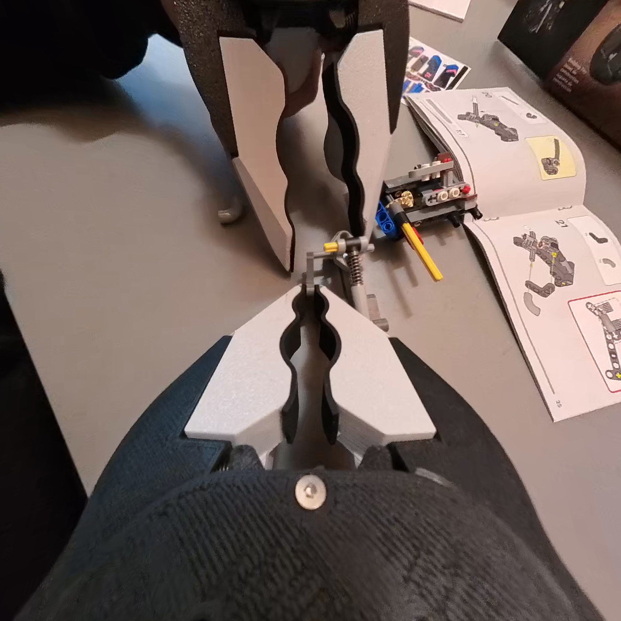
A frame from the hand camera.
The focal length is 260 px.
Input: I'm checking: the spot at x=600, y=98 further than 100 mm from the camera? (yes/no)
Output: Yes
Input: I'm checking: the spot at x=50, y=509 further than 300 mm from the camera? (yes/no)
Output: No
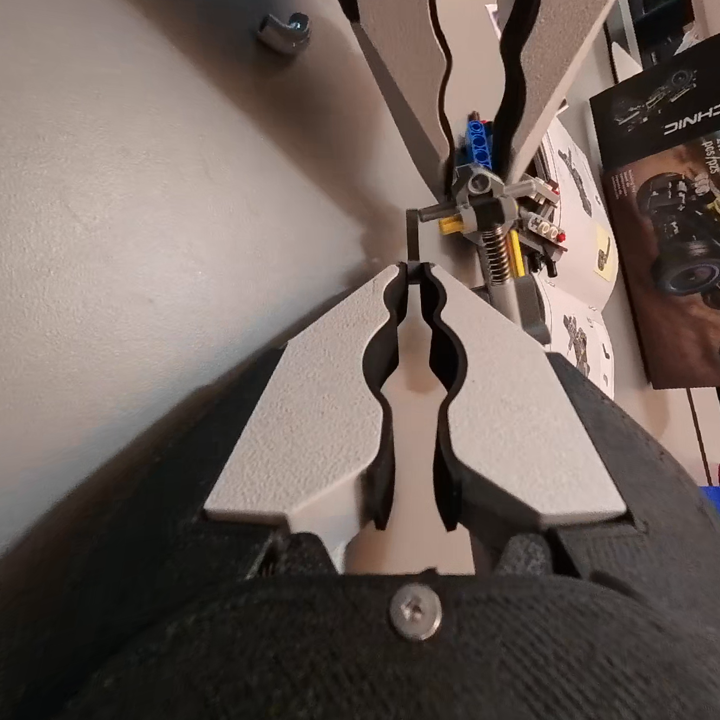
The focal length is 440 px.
Input: I'm checking: the spot at x=225, y=421 further than 40 mm from the camera? (yes/no)
Output: Yes
Input: I'm checking: the spot at x=353, y=201 further than 60 mm from the camera? (yes/no)
Output: Yes
